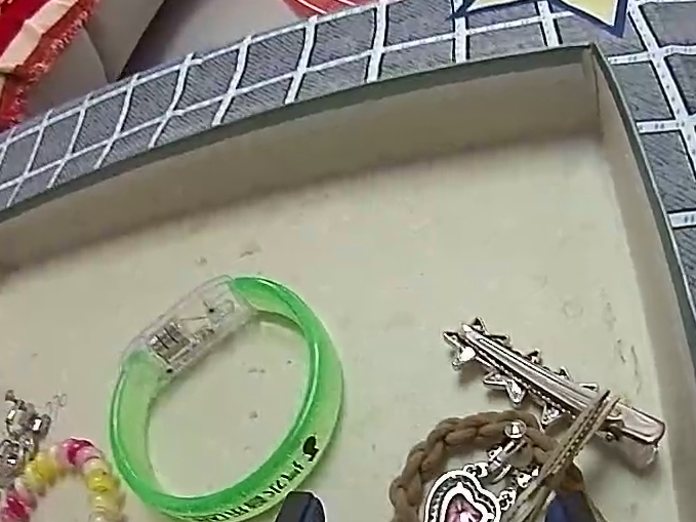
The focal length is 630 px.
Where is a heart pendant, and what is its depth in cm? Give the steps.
Position in the image: (461, 514)
Edges: (423, 513), (499, 504)
Size in the image = sqrt((499 - 423)**2 + (513 - 504)**2) = 77 px
True size ~ 1.8 cm
Distance from the camera = focal length * true size / size in the image = 630 * 1.8 / 77 = 14.7 cm
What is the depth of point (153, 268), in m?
0.226
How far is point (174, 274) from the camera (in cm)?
22.0
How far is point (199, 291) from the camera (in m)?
0.188
